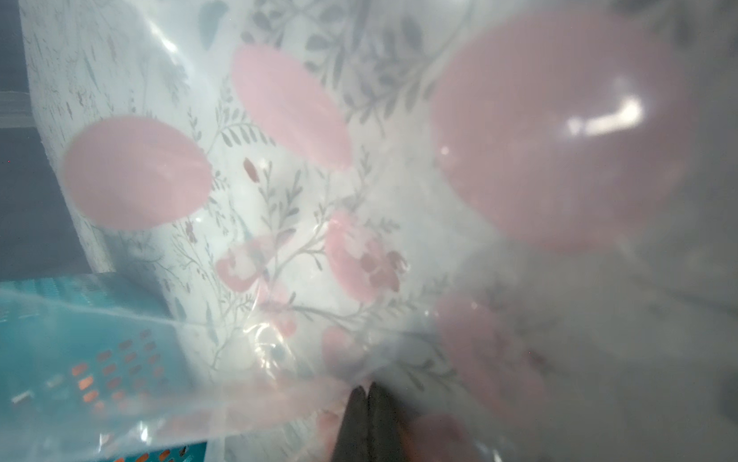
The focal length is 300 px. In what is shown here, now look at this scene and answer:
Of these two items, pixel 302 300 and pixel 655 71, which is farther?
pixel 302 300

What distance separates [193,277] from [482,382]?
172 mm

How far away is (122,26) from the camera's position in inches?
6.14

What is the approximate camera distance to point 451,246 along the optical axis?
66mm

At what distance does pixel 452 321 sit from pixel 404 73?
5.3cm

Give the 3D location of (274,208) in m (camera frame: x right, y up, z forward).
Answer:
(-0.034, 0.008, 0.108)

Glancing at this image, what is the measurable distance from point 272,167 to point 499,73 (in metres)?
0.075

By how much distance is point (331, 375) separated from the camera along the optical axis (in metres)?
0.108

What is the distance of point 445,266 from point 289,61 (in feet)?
0.221

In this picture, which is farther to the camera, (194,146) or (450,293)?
(194,146)

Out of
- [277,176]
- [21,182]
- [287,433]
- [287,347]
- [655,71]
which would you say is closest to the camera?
[655,71]

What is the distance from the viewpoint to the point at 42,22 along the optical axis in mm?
288

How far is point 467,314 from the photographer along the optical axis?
0.222 feet

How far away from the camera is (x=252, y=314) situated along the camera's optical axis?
0.137 meters

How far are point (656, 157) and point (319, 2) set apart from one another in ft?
0.243

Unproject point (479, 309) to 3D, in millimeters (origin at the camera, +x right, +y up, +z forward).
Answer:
(24, -16, 65)

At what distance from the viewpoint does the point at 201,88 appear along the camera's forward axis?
0.120 meters

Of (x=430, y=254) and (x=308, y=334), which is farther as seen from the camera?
(x=308, y=334)

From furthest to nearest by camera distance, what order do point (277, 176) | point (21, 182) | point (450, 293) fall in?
point (21, 182) > point (277, 176) > point (450, 293)

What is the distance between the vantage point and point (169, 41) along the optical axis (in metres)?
0.125

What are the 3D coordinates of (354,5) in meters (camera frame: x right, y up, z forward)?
(-0.003, 0.047, 0.067)

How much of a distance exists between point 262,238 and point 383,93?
7.3cm

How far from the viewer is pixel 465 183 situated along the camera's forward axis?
6.0 cm
